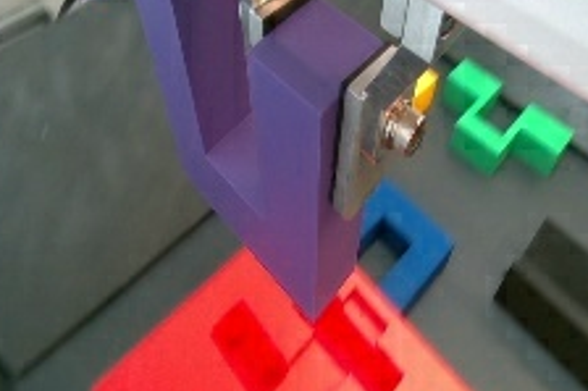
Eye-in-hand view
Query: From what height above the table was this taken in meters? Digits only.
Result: 0.374
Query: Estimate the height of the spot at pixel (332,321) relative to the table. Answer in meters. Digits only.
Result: 0.039
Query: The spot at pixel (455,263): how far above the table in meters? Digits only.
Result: 0.000
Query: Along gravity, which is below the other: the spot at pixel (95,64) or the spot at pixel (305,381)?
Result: spot at pixel (305,381)
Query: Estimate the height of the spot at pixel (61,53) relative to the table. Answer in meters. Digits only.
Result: 0.144
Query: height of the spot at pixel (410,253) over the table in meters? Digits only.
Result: 0.030
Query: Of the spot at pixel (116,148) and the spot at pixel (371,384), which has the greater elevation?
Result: spot at pixel (116,148)
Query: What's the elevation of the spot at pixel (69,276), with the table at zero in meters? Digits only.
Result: 0.033
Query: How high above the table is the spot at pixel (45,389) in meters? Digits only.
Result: 0.000
